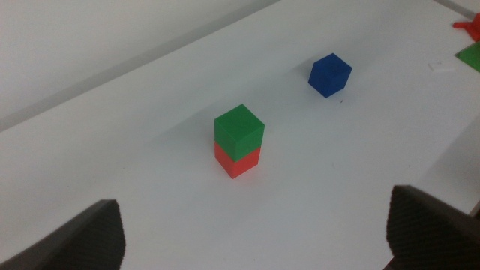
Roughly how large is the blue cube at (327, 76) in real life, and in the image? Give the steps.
Physical size ≈ 6.9 cm
Opposite edges: (317, 90), (341, 59)
Size in the image = √((341 − 317)² + (90 − 59)²) = 39 px
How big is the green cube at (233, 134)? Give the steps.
Physical size ≈ 6.7 cm
Opposite edges: (219, 144), (258, 119)
Size in the image = √((258 − 219)² + (144 − 119)²) = 46 px
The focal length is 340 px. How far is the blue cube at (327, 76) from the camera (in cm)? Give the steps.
Depth = focal length × physical size ÷ size in the image = 340 × 6.9 ÷ 39 = 60.2 cm
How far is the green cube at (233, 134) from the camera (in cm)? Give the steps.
Depth = focal length × physical size ÷ size in the image = 340 × 6.7 ÷ 46 = 49.5 cm
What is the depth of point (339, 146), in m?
0.560
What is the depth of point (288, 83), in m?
0.635
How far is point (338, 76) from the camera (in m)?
0.604
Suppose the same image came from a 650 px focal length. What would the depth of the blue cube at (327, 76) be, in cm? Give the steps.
Depth = focal length × physical size ÷ size in the image = 650 × 6.9 ÷ 39 = 115.0 cm
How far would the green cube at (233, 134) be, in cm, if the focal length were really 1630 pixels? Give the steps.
Depth = focal length × physical size ÷ size in the image = 1630 × 6.7 ÷ 46 = 237.4 cm
